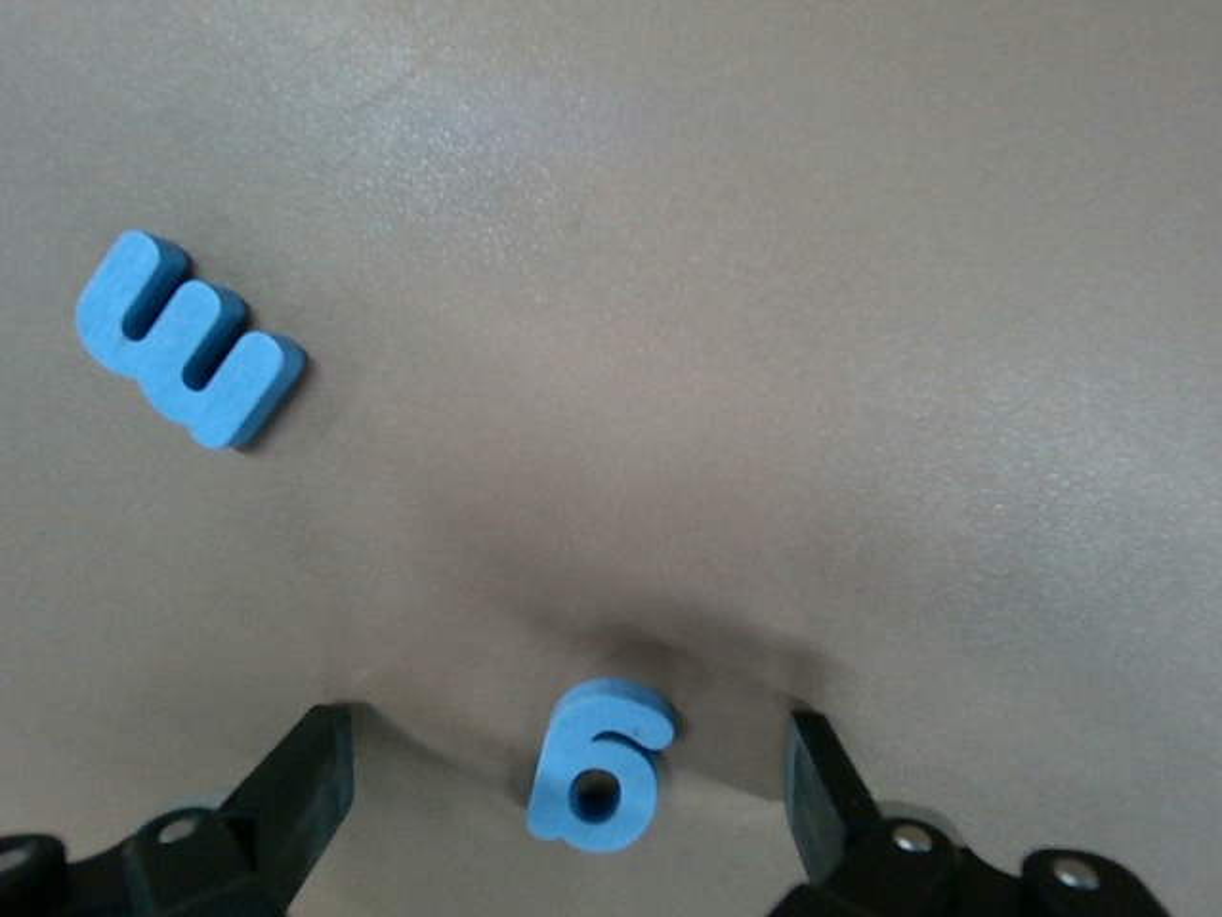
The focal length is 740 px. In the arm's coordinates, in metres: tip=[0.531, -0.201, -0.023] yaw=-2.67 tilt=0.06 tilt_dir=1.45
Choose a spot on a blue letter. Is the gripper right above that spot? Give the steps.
Blue letter: pixel (600, 759)
Spot straight below the gripper: (570, 746)
Error right in the picture ≈ 0.008 m
Error up in the picture ≈ 0.011 m
Picture right, in the arm's axes = (cos(yaw), sin(yaw)) = (cos(-2.67), sin(-2.67)) = (-0.891, -0.454)
Picture up, in the arm's axes = (-sin(yaw), cos(yaw)) = (0.454, -0.891)
Move = error right * picture right + error up * picture up = 0.008 * (-0.891, -0.454) + 0.011 * (0.454, -0.891) = (-0.002, -0.013) m
Target = tip + move = (0.531, -0.201) + (-0.002, -0.013) = (0.529, -0.214) m
Distance to move = sqrt((-0.002)^2 + (-0.013)^2) = 0.013 m
Lined up (within 0.02 m)? 0.013 < 0.02, so yes
